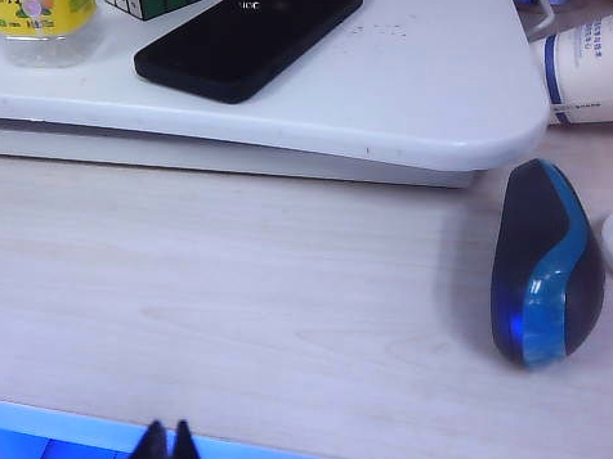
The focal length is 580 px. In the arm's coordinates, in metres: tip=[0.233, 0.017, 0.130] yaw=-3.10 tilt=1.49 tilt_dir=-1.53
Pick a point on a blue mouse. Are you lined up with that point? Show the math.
Blue mouse: pixel (547, 269)
Spot straight below the gripper: below the image
Error right in the image: about 0.120 m
Error up in the image: about 0.107 m
Image right, in the arm's axes = (cos(yaw), sin(yaw)) = (cos(-3.10), sin(-3.10)) = (-0.999, -0.042)
Image up, in the arm's axes = (-sin(yaw), cos(yaw)) = (0.042, -0.999)
Move = error right * image right + error up * image up = 0.120 * (-0.999, -0.042) + 0.107 * (0.042, -0.999) = (-0.115, -0.112) m
New position = tip + move = (0.233, 0.017) + (-0.115, -0.112) = (0.118, -0.095) m
Length of the move = sqrt((-0.115)^2 + (-0.112)^2) = 0.161 m
Lined up (within 0.02 m)? 0.161 >= 0.02, so no
